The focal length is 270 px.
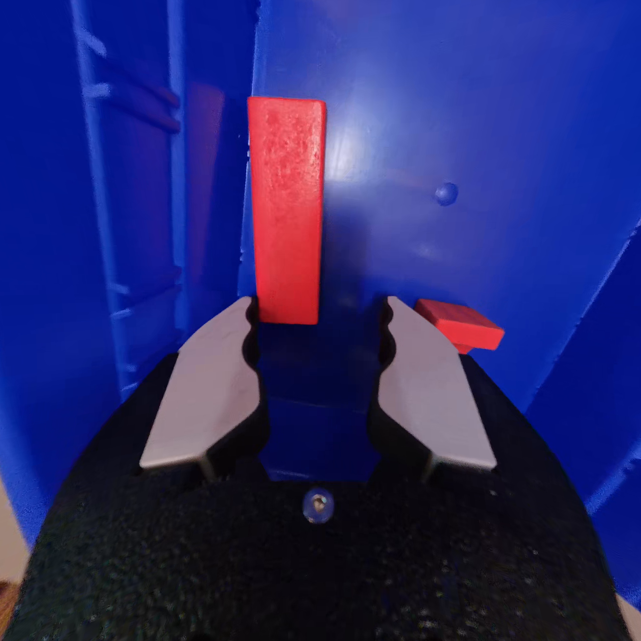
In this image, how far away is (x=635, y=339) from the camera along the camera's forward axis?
12.3 centimetres

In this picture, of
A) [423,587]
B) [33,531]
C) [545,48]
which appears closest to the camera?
[423,587]

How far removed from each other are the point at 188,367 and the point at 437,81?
0.143 metres

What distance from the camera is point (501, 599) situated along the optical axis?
0.039 meters

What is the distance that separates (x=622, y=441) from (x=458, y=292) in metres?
0.098

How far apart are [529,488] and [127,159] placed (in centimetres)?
11.3

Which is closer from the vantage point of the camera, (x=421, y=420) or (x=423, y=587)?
(x=423, y=587)

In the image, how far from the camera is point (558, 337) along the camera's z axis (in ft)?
0.494

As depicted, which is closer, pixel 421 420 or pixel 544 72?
pixel 421 420

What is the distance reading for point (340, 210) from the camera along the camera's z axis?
0.128 m

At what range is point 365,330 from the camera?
5.97 inches

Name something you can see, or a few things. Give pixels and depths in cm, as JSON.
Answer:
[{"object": "smaller red block", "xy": [461, 329], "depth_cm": 11.8}, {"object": "long red rectangular wooden block", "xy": [286, 211], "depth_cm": 10.9}]

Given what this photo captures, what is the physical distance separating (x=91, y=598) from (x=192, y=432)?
0.030 meters

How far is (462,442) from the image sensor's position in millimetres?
63

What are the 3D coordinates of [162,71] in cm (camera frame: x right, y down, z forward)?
(-3.9, -6.1, 6.6)

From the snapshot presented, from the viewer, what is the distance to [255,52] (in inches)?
4.18

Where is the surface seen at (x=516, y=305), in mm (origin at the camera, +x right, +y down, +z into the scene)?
(105, -8, 144)

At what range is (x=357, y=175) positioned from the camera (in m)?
0.122
